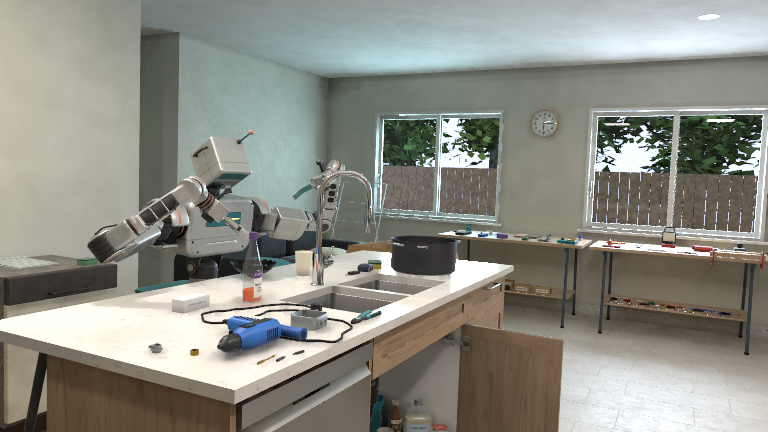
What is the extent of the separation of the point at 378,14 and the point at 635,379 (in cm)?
327.0

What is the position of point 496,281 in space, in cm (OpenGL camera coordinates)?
(57.6, -33.5, -300.9)

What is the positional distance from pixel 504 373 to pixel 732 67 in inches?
177.66

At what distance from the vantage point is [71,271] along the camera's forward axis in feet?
9.874

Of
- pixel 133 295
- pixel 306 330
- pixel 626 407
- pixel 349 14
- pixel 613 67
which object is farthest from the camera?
pixel 613 67

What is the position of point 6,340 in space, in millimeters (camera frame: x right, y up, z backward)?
(-1008, -332, -1570)

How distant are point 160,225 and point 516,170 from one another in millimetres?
4810

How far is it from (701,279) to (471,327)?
4071 millimetres

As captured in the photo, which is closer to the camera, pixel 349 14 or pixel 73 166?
pixel 73 166

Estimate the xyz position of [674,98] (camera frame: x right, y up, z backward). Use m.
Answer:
(2.819, 1.140, -5.707)

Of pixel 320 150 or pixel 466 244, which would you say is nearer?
pixel 466 244

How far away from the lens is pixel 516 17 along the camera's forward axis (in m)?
4.423

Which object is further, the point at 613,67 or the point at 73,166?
the point at 613,67

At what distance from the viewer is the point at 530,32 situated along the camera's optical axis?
4.848 m

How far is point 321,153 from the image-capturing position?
745.1 centimetres

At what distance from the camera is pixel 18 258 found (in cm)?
328.5

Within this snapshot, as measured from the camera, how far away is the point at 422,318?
2163mm

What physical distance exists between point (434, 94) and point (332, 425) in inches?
222.10

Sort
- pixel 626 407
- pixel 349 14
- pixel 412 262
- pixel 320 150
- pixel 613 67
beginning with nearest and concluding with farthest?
pixel 412 262 → pixel 626 407 → pixel 349 14 → pixel 613 67 → pixel 320 150

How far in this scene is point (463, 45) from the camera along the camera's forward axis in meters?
5.405

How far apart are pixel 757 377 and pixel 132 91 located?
4.903 m

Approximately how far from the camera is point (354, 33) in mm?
5104

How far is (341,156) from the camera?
24.432 ft
